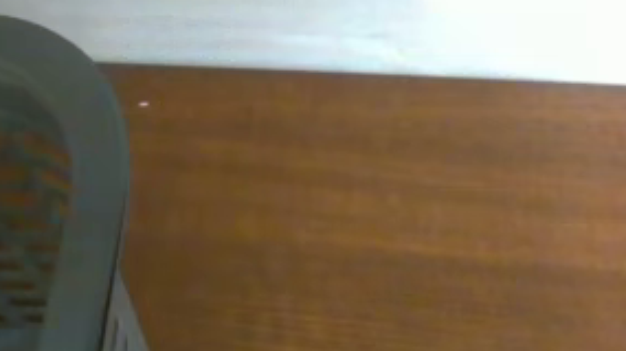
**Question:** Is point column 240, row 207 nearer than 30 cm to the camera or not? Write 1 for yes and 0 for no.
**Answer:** 0

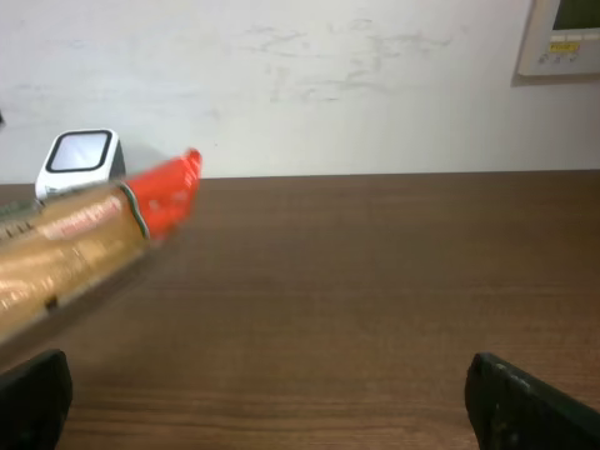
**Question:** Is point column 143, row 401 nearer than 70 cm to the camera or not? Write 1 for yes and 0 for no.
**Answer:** 1

